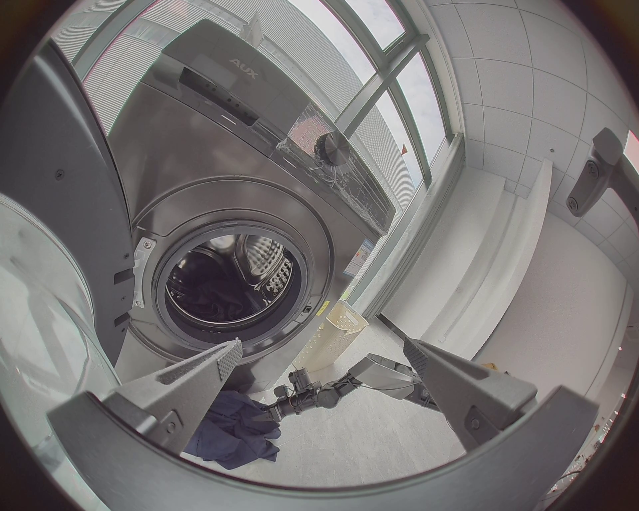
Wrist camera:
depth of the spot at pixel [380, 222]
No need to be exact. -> 42 centimetres
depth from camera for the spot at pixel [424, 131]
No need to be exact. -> 150 centimetres
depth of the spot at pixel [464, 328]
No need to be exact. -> 175 centimetres
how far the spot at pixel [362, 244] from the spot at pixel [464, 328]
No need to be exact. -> 244 centimetres
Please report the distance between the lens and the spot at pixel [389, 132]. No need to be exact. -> 129 centimetres
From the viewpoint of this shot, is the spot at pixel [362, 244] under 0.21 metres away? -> no
